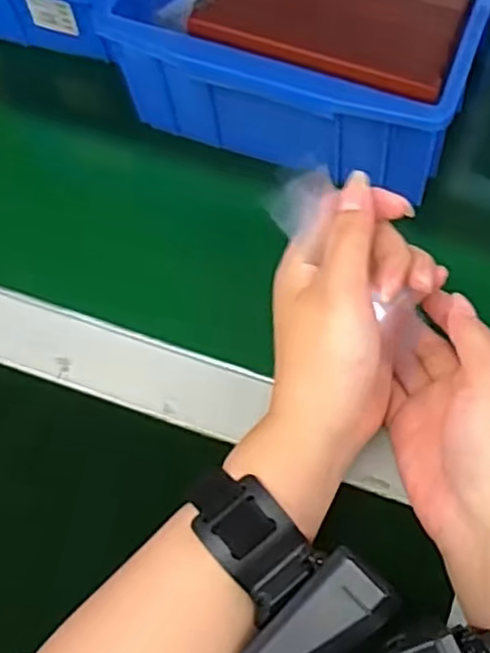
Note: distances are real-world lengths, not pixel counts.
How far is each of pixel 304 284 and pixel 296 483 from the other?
92mm

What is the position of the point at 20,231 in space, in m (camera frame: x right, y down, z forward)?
(-0.187, -0.074, 0.655)

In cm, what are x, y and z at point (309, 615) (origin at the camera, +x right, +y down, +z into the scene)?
(2.7, 12.3, 28.4)

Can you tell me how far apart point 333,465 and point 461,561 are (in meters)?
0.07

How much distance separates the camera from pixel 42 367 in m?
0.42

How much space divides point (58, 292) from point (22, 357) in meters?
0.28

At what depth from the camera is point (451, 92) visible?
382mm

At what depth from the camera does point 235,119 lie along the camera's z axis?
456 millimetres

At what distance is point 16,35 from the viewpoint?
534mm

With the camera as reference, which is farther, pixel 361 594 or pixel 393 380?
pixel 393 380

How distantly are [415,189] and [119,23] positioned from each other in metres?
0.19

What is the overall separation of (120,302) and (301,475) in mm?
450

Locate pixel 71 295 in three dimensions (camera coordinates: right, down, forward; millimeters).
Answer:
(-157, -23, 703)

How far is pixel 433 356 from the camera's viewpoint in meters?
0.37

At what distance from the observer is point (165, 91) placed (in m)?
0.46

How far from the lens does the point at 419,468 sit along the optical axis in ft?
1.06

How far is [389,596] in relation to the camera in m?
0.28

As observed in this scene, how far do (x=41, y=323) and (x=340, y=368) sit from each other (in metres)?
0.20

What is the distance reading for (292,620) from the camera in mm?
286
